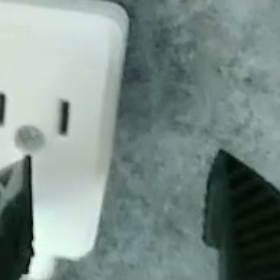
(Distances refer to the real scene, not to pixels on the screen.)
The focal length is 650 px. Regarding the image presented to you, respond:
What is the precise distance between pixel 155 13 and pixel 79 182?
34 millimetres

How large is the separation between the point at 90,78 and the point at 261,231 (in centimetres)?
3.7

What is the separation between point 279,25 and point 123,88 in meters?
0.031

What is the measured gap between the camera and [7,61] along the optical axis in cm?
11.2

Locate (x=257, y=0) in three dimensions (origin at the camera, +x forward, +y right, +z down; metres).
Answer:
(0.120, 0.022, -0.025)

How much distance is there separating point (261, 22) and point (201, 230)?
0.045 metres

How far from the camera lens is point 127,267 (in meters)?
0.146

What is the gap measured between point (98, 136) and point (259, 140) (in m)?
0.033

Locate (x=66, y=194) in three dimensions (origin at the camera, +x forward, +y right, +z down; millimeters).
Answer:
(122, -14, 10)

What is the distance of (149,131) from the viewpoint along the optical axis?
0.131m

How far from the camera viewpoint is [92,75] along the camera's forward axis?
0.113 metres

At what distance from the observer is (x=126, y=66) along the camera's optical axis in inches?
4.92

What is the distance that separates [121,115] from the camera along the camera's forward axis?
0.130 metres

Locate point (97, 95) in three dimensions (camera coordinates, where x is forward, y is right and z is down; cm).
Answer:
(11.4, -0.7, -0.8)

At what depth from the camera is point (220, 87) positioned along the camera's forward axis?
127mm

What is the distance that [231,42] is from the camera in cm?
12.3

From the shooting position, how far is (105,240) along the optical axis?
143mm
